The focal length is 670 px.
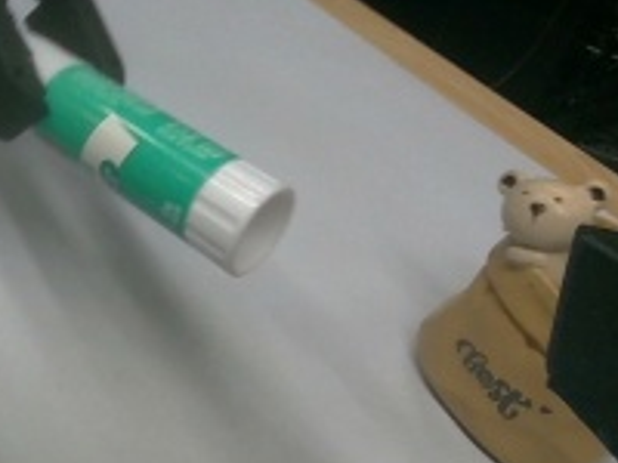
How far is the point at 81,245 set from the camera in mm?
291

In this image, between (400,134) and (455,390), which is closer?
(455,390)

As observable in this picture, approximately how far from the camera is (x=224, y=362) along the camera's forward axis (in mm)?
268

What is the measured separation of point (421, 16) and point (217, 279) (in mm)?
1475

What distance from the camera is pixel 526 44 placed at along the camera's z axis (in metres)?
1.536

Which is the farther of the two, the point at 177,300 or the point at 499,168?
the point at 499,168

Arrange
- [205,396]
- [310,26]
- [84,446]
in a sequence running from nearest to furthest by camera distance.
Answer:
[84,446] < [205,396] < [310,26]

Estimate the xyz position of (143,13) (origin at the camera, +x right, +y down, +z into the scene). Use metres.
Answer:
(-0.123, -0.163, 0.484)

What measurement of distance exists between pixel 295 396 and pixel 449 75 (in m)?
0.400

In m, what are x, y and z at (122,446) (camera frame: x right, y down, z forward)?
(-0.065, 0.075, 0.226)

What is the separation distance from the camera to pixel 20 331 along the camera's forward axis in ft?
0.807

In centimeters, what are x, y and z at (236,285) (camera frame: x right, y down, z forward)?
(-3.3, 2.4, 30.3)

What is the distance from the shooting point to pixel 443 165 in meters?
0.438

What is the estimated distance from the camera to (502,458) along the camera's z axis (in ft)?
0.881

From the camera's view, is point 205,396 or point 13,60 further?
point 205,396

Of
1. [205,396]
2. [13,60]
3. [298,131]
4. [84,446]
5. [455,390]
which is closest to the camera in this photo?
[13,60]

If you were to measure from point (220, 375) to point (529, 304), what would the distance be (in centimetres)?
11.4

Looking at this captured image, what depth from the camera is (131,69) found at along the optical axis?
41.9 centimetres

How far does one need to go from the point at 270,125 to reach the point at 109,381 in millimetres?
217

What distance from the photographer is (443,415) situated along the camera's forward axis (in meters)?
0.285

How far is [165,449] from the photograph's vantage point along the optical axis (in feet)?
0.759

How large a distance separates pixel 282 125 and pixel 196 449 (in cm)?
23.5

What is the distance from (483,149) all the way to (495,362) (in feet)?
0.789
